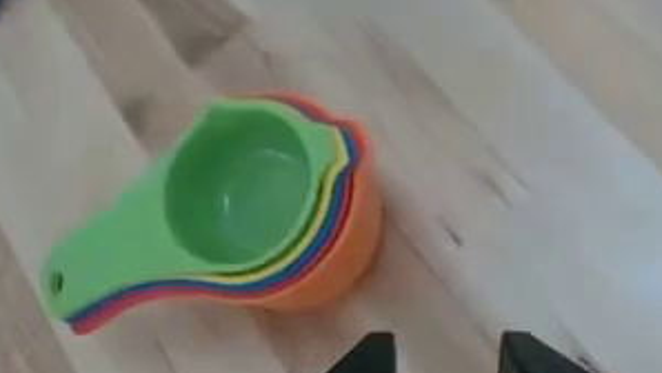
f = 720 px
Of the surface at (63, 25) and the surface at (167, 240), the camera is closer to the surface at (167, 240).
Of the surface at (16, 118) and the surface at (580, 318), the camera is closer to the surface at (580, 318).
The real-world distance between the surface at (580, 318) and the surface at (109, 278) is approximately 7.3 inches.
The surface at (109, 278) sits 11.3 inches from the camera.
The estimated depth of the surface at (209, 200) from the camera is 11.5 inches.
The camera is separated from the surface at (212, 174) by 11.7 inches.
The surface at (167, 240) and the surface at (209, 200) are 1.0 inches apart.
